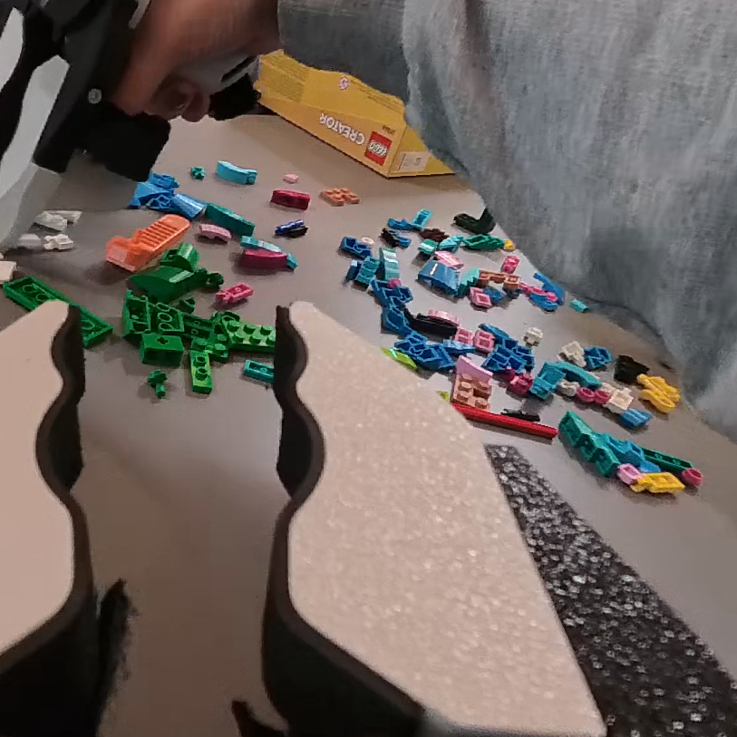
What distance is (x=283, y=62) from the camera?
0.611 metres

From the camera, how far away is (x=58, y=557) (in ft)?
0.234

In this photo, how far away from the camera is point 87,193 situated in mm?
300

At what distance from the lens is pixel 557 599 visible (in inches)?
3.19

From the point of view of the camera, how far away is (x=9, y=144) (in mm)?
301

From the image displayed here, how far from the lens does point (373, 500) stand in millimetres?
88

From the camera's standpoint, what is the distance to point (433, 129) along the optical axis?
0.949 feet
